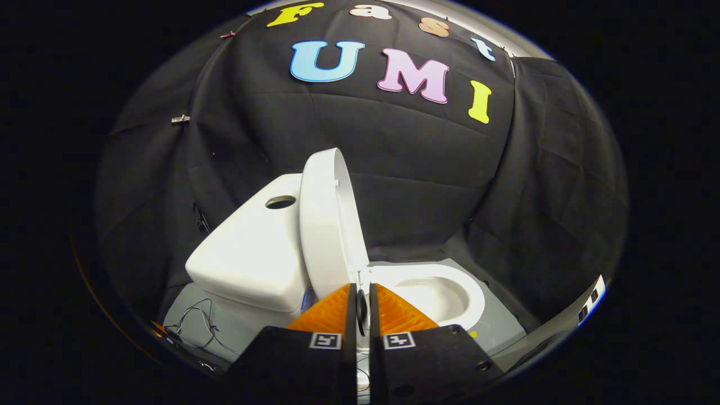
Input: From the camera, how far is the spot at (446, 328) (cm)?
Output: 6.7cm
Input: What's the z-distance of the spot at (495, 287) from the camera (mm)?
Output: 932mm
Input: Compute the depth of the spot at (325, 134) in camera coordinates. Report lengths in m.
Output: 0.733m
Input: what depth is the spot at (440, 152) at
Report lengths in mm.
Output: 850mm
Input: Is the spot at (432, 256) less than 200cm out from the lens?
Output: yes
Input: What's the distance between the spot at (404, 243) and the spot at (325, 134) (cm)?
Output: 86.6cm
